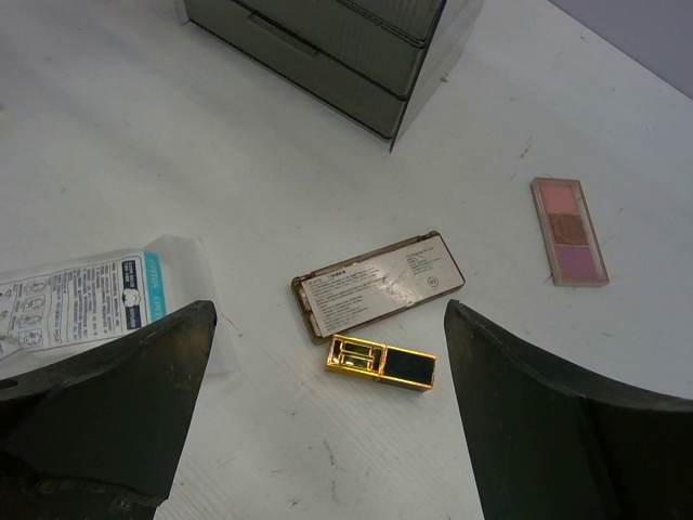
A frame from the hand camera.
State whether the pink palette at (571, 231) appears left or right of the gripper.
right
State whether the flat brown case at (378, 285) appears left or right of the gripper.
right
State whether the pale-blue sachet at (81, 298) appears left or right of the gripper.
left
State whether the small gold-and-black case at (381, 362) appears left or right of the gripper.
right
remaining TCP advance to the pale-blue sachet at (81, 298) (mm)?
63 millimetres
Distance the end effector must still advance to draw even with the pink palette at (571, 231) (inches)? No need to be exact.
7 inches
